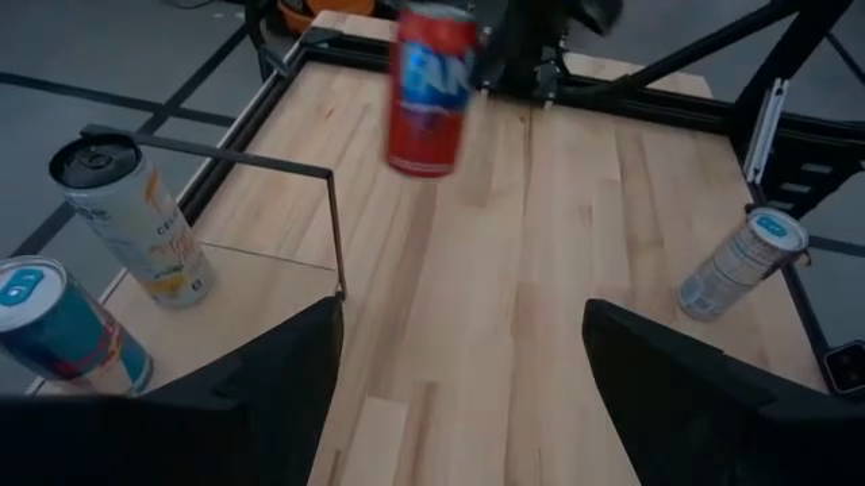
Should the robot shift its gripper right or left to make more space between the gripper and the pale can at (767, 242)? Left.
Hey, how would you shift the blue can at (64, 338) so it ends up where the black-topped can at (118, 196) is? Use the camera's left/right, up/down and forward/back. Right by 1.5 cm, then up by 8.9 cm, then forward by 2.4 cm.
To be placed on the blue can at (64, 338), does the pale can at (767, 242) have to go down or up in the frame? Down.
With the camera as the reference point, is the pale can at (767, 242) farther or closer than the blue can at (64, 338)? Farther.
